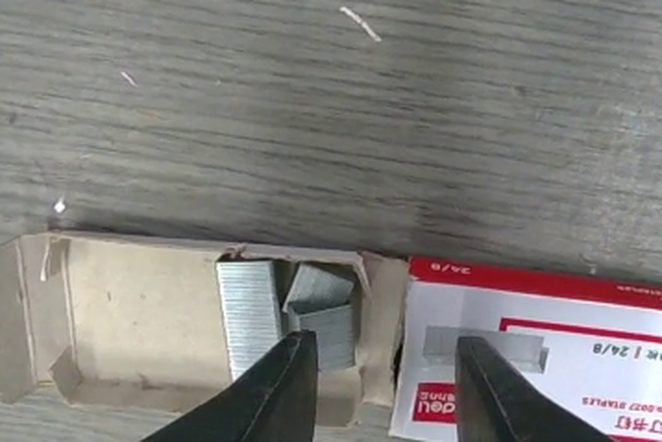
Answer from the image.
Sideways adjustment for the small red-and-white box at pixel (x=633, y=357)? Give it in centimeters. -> right by 5.1
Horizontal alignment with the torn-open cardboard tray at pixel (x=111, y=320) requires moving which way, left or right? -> left
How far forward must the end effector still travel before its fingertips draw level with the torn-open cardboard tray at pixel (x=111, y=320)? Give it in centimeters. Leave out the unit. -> 1.4
